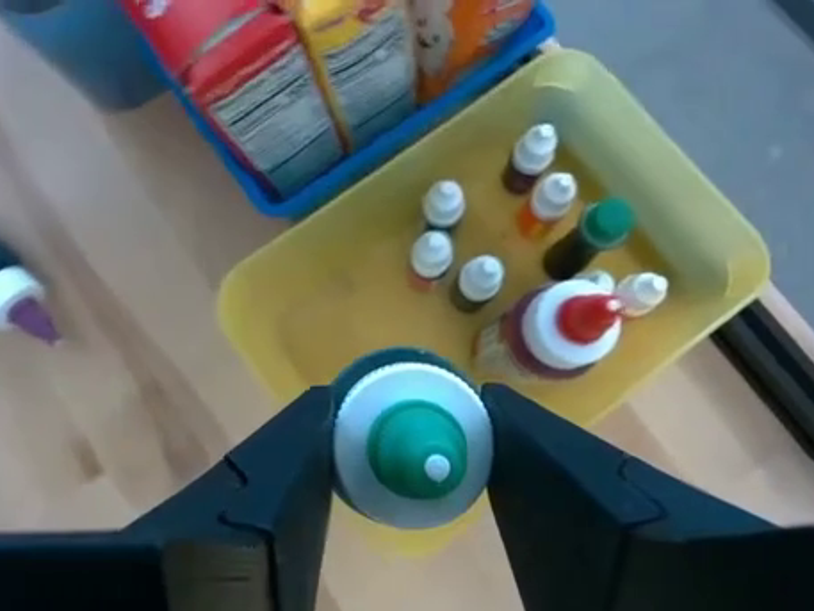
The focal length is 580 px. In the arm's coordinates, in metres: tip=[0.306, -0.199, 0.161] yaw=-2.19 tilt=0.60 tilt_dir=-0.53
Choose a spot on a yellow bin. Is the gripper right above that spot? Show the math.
Yellow bin: pixel (688, 268)
Where the gripper would land: (418, 418)
Offset right in the image: about 0.126 m
Offset up in the image: about 0.076 m
Image right, in the arm's axes = (cos(yaw), sin(yaw)) = (cos(-2.19), sin(-2.19)) = (-0.580, -0.814)
Image up, in the arm's axes = (-sin(yaw), cos(yaw)) = (0.814, -0.580)
Move = offset right * image right + offset up * image up = 0.126 * (-0.580, -0.814) + 0.076 * (0.814, -0.580) = (-0.011, -0.147) m
New position = tip + move = (0.306, -0.199) + (-0.011, -0.147) = (0.295, -0.346) m
Distance to move = sqrt((-0.011)^2 + (-0.147)^2) = 0.147 m
Lined up (within 0.02 m)? 0.147 >= 0.02, so no
